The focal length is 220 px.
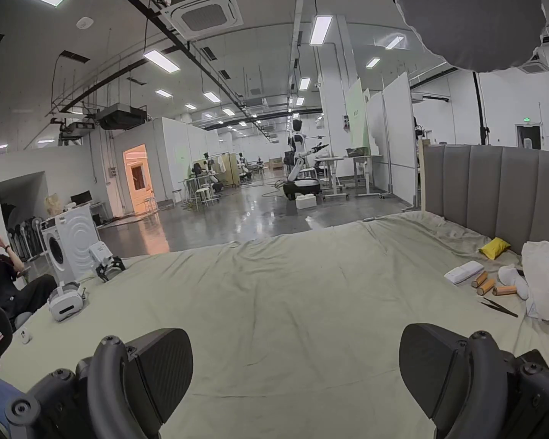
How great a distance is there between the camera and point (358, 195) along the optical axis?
366.5cm

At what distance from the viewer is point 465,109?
466.7cm

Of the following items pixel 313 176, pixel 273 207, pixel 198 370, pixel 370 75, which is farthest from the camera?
pixel 370 75

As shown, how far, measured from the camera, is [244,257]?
868 millimetres

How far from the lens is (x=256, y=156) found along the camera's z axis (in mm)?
6955

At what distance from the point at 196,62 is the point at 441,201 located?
223.91 inches

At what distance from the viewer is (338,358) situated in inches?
13.27

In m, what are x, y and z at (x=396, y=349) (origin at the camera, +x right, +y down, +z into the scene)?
(0.223, 0.245, 0.314)

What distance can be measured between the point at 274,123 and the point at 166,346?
7321 millimetres

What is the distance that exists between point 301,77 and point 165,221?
5.726m

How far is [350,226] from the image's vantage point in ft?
3.244

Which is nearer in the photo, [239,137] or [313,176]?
[313,176]

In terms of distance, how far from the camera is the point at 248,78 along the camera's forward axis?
654.5cm

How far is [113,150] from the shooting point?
607.5 cm

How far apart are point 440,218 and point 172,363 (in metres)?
1.098

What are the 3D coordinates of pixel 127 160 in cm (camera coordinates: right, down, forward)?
(-504.8, -200.8, 623.9)

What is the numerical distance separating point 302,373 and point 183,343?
0.326 meters

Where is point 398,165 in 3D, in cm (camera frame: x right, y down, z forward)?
(177.7, -81.3, 275.8)

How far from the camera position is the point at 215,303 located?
0.583 m

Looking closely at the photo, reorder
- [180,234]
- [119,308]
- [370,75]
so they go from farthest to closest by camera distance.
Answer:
[370,75] > [180,234] > [119,308]

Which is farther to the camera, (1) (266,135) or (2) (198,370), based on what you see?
(1) (266,135)

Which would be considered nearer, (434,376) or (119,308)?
(434,376)

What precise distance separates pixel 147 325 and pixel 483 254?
1055 mm
